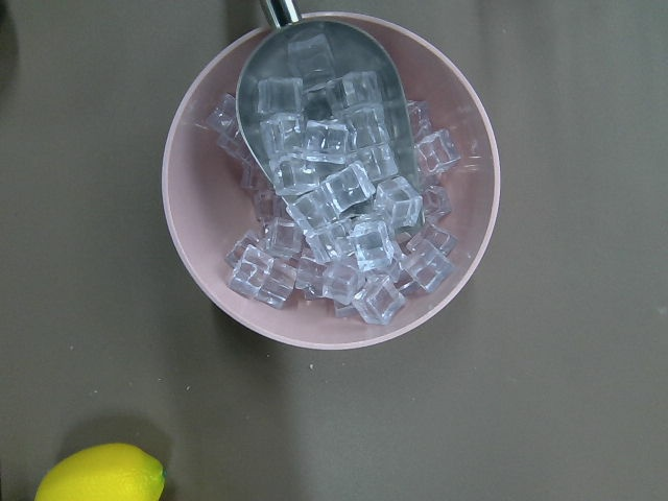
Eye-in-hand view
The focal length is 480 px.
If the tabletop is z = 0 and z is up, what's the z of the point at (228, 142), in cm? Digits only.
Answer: 5.0
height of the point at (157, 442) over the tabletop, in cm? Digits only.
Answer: 0.0
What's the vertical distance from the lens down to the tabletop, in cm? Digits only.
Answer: 38.2
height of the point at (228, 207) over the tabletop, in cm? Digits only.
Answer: 3.0
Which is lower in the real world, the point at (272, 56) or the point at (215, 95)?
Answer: point at (215, 95)
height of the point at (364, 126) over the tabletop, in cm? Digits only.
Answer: 8.7
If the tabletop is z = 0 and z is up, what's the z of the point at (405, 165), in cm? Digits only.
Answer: 8.5
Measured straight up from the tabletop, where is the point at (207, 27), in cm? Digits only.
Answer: 0.0
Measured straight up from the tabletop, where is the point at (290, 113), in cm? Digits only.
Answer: 8.5
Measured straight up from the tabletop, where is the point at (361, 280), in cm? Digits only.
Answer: 7.9
